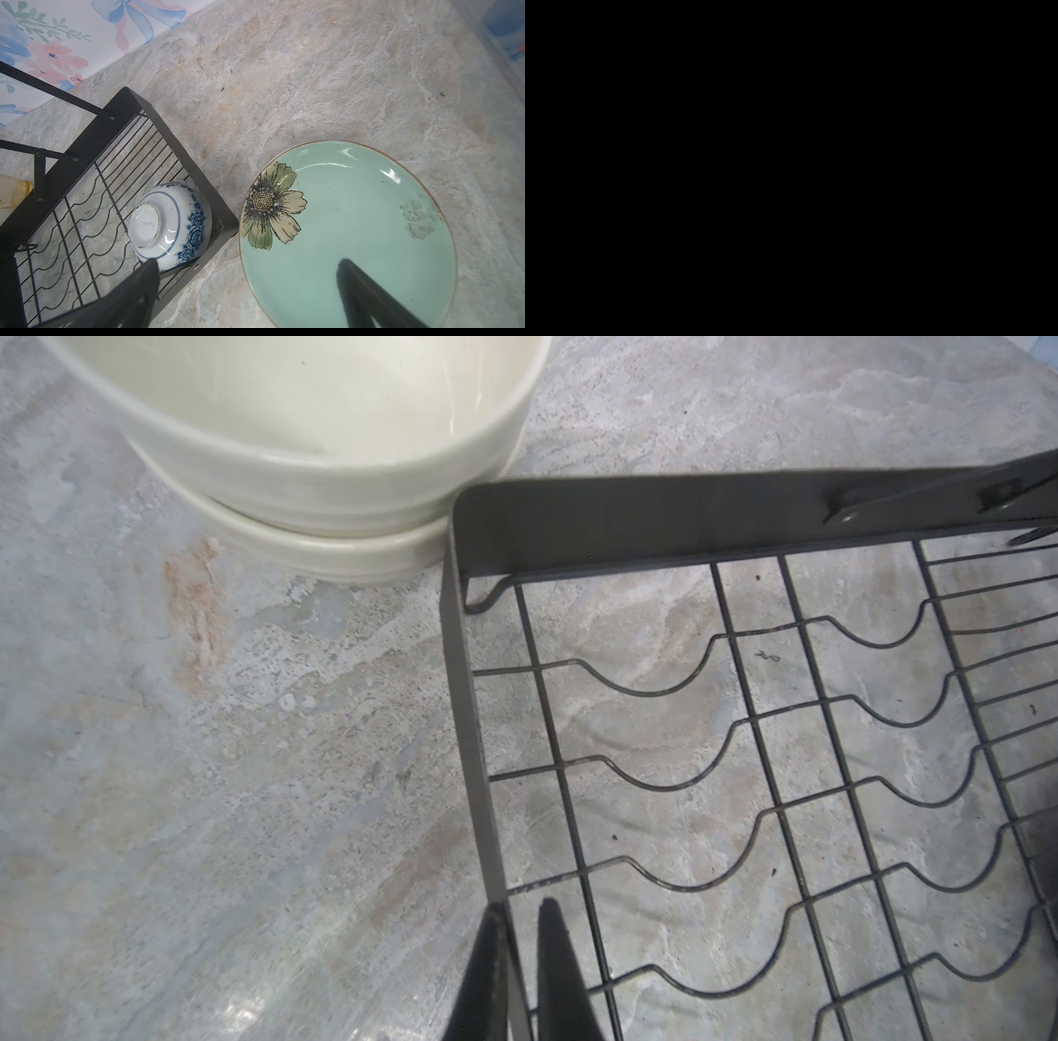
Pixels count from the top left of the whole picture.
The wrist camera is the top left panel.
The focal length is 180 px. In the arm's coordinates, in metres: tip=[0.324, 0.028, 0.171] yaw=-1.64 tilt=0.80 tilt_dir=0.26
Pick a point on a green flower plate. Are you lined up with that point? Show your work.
Green flower plate: pixel (369, 227)
Spot straight below the gripper: (283, 240)
Gap right in the image ≈ 0.095 m
Gap up in the image ≈ 0.014 m
Image right, in the arm's axes = (cos(yaw), sin(yaw)) = (cos(-1.64), sin(-1.64)) = (-0.069, -0.998)
Image up, in the arm's axes = (-sin(yaw), cos(yaw)) = (0.998, -0.069)
Move = gap right × image right + gap up × image up = 0.095 × (-0.069, -0.998) + 0.014 × (0.998, -0.069) = (0.007, -0.096) m
Goal = tip + move = (0.324, 0.028) + (0.007, -0.096) = (0.331, -0.068) m
Length of the move = √(0.007² + (-0.096)²) = 0.096 m
Lined up (within 0.02 m)? 0.096 ≥ 0.02, so no
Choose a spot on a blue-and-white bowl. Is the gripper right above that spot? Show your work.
Blue-and-white bowl: pixel (172, 225)
Spot straight below the gripper: (283, 240)
Gap right in the image ≈ -0.108 m
Gap up in the image ≈ 0.019 m
Image right, in the arm's axes = (cos(yaw), sin(yaw)) = (cos(-1.64), sin(-1.64)) = (-0.069, -0.998)
Image up, in the arm's axes = (-sin(yaw), cos(yaw)) = (0.998, -0.069)
Move = gap right × image right + gap up × image up = -0.108 × (-0.069, -0.998) + 0.019 × (0.998, -0.069) = (0.026, 0.106) m
Goal = tip + move = (0.324, 0.028) + (0.026, 0.106) = (0.350, 0.134) m
Length of the move = √(0.026² + 0.106²) = 0.109 m
Lined up (within 0.02 m)? 0.109 ≥ 0.02, so no
